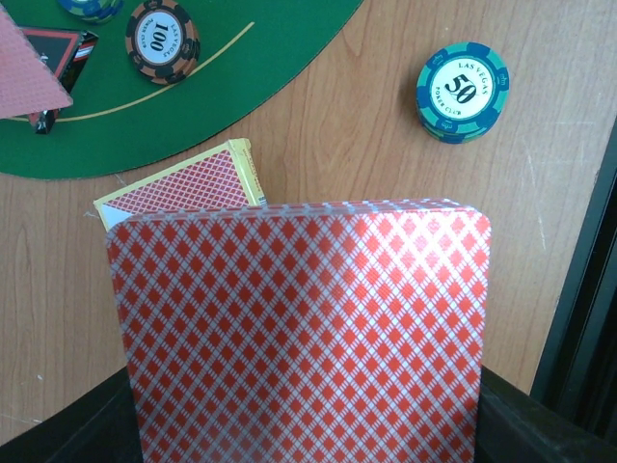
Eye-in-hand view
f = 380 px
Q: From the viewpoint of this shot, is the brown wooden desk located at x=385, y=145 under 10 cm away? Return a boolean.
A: false
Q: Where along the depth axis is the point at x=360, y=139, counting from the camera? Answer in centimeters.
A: approximately 19.8 cm
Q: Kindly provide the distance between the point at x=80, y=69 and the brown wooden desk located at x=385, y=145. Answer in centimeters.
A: approximately 18.2 cm
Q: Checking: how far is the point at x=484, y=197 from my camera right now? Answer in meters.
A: approximately 0.190 m
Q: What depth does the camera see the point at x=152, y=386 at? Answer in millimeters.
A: approximately 66 mm
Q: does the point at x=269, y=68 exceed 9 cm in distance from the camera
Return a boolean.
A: true
